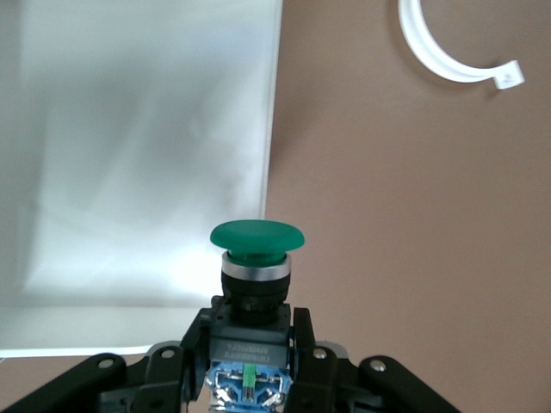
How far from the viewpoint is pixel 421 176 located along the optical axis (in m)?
0.37

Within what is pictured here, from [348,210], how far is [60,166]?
0.26 metres

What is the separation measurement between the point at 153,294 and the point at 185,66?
0.17 meters

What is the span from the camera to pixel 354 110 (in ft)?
1.14

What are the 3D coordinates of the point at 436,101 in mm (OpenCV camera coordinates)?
(172, -115, 360)

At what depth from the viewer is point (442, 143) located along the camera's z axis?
0.37 metres

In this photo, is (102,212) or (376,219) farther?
(376,219)

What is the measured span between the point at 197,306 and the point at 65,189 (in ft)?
0.43

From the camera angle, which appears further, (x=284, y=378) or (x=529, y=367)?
(x=529, y=367)

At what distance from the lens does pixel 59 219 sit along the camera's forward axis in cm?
24.0

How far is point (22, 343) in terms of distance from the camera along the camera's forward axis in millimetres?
201

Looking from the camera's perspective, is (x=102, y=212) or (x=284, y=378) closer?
(x=284, y=378)

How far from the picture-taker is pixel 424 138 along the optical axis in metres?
0.36

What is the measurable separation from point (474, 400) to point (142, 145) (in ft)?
1.58

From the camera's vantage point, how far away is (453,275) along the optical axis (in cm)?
38.8

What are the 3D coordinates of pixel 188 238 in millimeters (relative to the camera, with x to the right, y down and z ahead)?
(-69, 24, 256)

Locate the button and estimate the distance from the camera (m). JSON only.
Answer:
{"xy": [256, 244], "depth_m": 0.128}

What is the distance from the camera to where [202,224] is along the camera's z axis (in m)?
0.26
